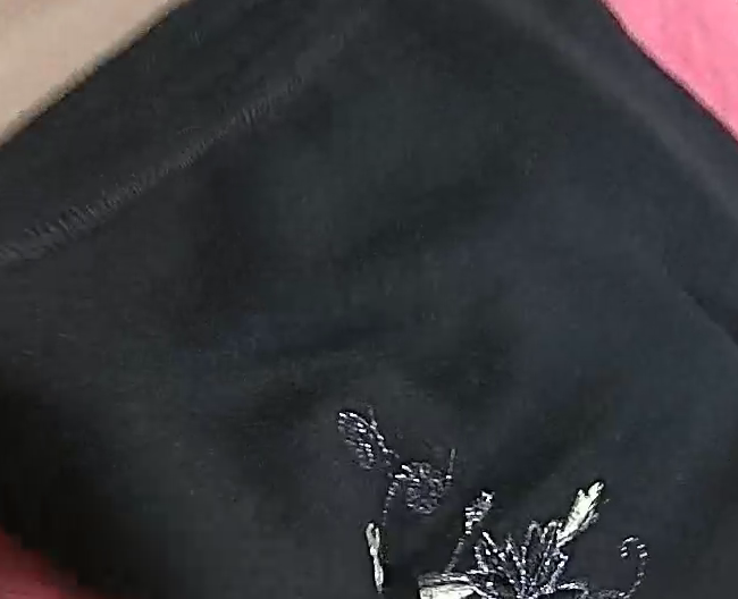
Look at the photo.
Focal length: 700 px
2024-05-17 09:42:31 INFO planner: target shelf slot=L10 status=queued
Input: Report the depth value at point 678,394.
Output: 8.0 inches
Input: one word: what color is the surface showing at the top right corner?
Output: pink
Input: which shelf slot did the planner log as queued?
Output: slot L10
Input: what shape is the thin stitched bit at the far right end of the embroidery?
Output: a curled hook
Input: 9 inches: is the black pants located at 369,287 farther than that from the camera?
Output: no
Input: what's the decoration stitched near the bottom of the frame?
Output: silvery floral embroidery
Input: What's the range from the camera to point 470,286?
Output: 6.9 inches
